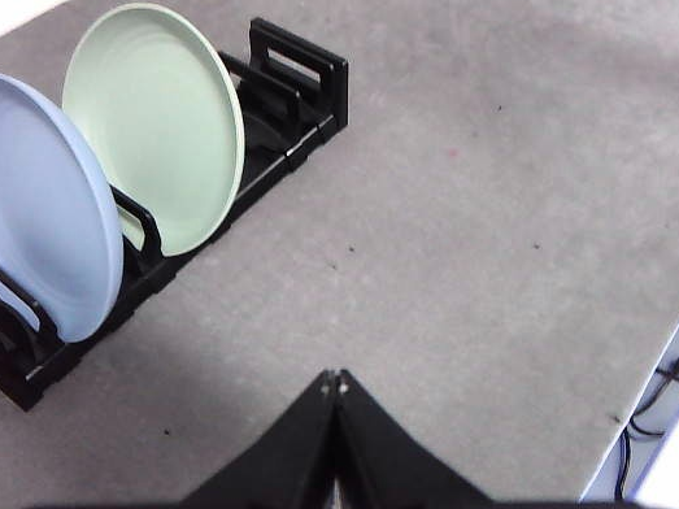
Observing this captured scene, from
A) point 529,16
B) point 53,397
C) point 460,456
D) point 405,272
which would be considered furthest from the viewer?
point 529,16

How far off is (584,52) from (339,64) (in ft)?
1.038

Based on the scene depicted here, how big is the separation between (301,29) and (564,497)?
57.8 centimetres

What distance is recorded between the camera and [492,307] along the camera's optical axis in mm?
492

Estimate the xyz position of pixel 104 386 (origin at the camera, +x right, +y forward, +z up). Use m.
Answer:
(-0.182, 0.454, -0.102)

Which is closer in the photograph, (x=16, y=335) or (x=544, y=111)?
(x=16, y=335)

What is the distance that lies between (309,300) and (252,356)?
0.223 feet

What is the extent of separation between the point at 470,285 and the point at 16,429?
1.226ft

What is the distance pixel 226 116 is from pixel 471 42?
1.215 feet

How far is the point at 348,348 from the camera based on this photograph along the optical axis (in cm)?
47.0

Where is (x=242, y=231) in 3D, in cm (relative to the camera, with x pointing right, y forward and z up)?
(-9.0, 54.3, 2.1)

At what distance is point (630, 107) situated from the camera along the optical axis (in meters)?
0.636

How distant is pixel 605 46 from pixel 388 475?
0.735 meters

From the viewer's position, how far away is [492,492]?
1.331ft

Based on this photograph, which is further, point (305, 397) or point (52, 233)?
point (52, 233)

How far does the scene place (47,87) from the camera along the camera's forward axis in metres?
0.661

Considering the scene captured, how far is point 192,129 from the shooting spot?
490 mm

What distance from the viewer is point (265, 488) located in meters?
0.081

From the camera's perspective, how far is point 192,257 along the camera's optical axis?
526 millimetres

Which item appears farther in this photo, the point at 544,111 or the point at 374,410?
the point at 544,111

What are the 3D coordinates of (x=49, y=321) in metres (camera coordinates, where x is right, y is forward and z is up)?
(-0.211, 0.430, -0.049)

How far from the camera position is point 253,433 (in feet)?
1.411

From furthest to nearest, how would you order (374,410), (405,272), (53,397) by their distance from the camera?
(405,272) > (53,397) > (374,410)
